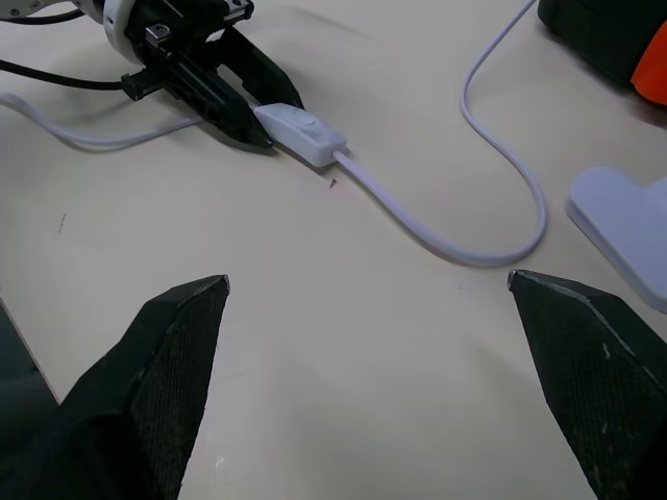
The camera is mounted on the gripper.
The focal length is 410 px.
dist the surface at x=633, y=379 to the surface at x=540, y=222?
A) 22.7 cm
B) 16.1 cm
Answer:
B
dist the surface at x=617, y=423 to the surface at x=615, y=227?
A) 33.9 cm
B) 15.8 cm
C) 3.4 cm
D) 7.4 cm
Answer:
B
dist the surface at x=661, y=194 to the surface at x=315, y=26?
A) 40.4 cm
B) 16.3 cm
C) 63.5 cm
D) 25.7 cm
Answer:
D
